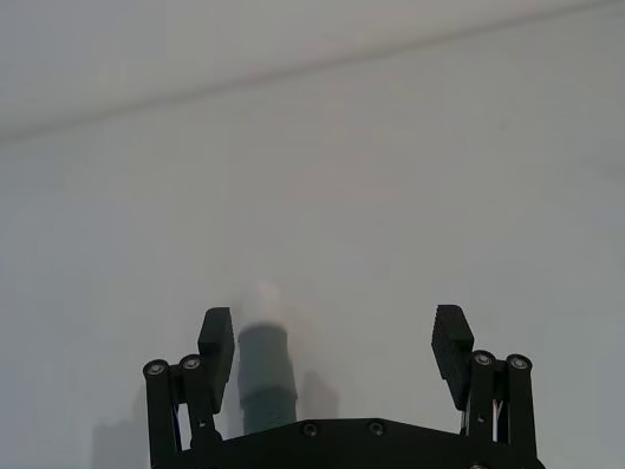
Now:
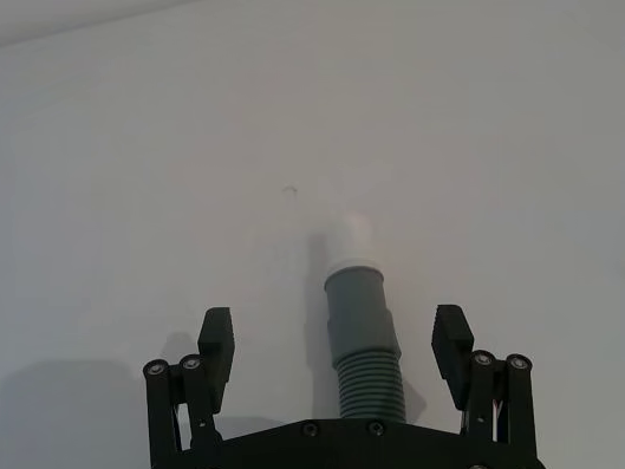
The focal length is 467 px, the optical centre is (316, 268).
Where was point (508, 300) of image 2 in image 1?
[382, 348]
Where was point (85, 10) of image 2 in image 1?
[50, 120]
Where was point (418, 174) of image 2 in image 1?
[316, 249]
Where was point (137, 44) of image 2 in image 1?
[92, 147]
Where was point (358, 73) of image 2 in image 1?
[274, 169]
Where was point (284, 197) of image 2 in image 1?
[204, 271]
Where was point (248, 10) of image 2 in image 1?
[188, 118]
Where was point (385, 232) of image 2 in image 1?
[286, 296]
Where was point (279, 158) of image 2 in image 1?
[203, 239]
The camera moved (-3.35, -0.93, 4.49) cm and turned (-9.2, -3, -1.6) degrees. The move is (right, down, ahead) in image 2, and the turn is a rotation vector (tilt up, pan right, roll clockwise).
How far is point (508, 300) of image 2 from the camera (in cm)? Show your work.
Match in image 1: (382, 348)
Lens distortion: small
With the camera's turn undone = (382, 348) rotated by (9.2, 3, 1.6) degrees = (405, 275)
Shift in x = 405 - 508 = -103 px
Pixels from centre = 405 - 316 = 89 px
Depth = (focal length · move right - pixels from centre · move ahead) / shift = (467 · (-3.35) - 89 · 4.49) / (-103) = (-1564.45 - 399.61) / (-103) = -1964.06 / (-103) = 19.1 cm
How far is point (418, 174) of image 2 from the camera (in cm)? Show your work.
Match in image 1: (316, 249)
Lens distortion: small
With the camera's turn undone = (316, 249) rotated by (9.2, 3, 1.6) degrees = (342, 173)
Shift in x = 342 - 418 = -76 px
Pixels from centre = 342 - 316 = 26 px
Depth = (focal length · move right - pixels from centre · move ahead) / shift = (467 · (-3.35) - 26 · 4.49) / (-76) = (-1564.45 - 116.74) / (-76) = -1681.19 / (-76) = 22.1 cm
